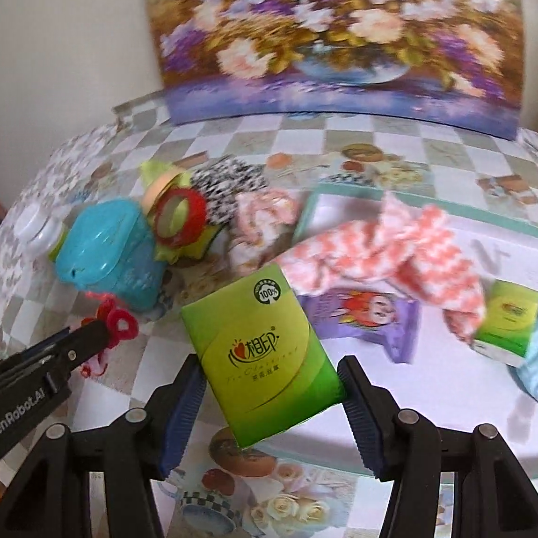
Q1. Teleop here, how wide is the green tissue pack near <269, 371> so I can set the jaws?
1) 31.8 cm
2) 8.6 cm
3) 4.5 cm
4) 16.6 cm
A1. 3) 4.5 cm

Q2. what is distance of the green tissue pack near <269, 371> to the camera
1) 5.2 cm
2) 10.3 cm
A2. 2) 10.3 cm

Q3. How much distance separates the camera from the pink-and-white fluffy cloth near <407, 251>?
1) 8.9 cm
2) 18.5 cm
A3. 2) 18.5 cm

